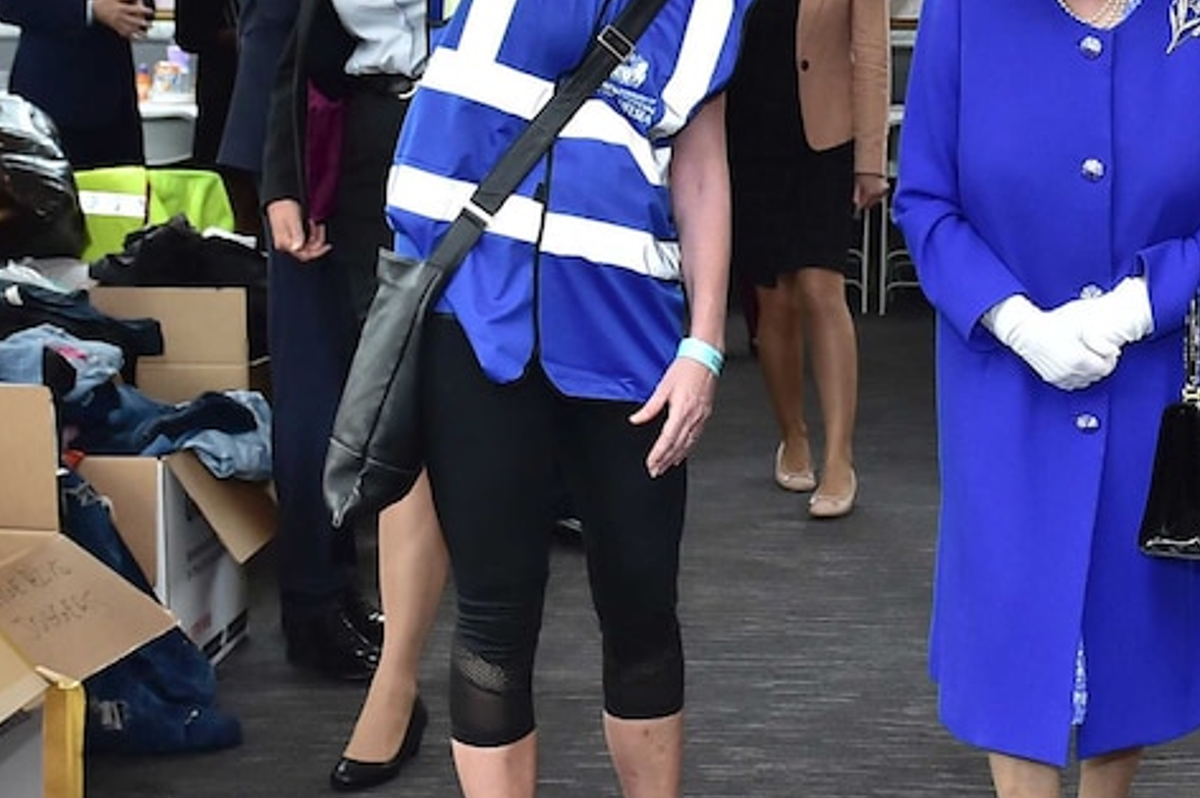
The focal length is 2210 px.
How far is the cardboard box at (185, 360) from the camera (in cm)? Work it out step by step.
Opposite edges: (89, 296), (247, 296)
Actual size ~ 28.5 cm
Apparent size = 247 - 89 = 158 px
Depth = focal length * actual size / apparent size = 2210 * 28.5 / 158 = 398.6 cm
